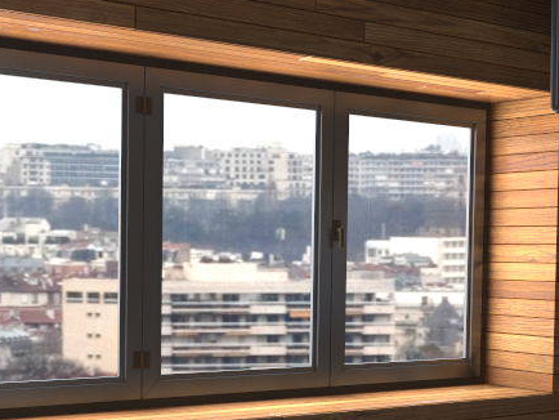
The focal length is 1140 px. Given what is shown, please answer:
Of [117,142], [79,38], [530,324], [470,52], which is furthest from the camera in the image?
[530,324]

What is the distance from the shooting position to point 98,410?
4.53 meters

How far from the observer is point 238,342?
4.93 metres

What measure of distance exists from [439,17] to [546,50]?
26.8 inches

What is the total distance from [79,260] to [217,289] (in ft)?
2.10

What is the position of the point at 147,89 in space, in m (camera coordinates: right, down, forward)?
(-0.53, -0.48, 4.69)

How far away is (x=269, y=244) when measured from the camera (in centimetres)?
503

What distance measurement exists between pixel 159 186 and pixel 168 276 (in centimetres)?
37

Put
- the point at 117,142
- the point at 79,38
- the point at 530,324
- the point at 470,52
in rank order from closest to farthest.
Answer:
1. the point at 79,38
2. the point at 117,142
3. the point at 470,52
4. the point at 530,324

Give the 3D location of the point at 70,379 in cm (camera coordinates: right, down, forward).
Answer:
(-82, 66, 448)

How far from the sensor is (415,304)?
5504mm

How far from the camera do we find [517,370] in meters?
5.57

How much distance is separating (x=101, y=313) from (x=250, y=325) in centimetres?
71

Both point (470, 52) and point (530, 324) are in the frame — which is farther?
point (530, 324)

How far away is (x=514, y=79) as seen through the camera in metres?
5.25

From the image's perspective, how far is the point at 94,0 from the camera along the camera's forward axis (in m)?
4.07

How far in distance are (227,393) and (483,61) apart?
6.10 feet

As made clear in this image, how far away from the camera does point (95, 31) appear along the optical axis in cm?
420

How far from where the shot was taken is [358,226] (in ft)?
17.4

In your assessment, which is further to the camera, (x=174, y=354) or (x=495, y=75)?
(x=495, y=75)

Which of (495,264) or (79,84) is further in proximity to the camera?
(495,264)

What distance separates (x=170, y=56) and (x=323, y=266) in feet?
3.89

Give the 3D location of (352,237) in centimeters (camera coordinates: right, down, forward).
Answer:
(34, 13, 529)
